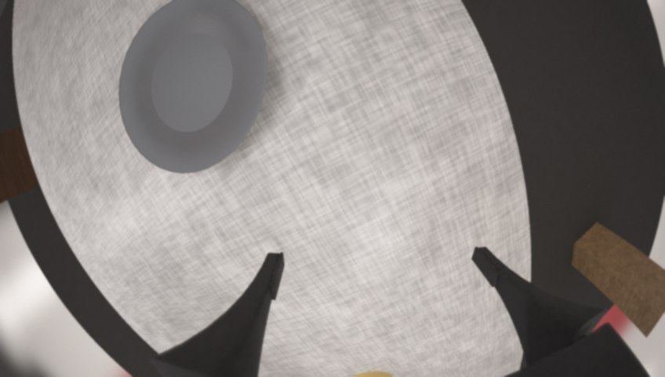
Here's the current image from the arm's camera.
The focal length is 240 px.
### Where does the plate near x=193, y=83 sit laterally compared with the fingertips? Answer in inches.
Left 6.4 in

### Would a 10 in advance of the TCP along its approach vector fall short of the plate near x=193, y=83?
Nope

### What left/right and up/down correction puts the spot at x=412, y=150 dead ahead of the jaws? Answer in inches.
Right 2.3 in, then up 0.5 in

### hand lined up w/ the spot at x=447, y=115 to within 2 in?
Nope

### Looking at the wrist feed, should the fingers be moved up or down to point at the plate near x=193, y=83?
Up

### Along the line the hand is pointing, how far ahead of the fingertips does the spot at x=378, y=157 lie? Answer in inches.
6.1 in

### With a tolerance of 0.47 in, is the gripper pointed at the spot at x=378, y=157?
Nope

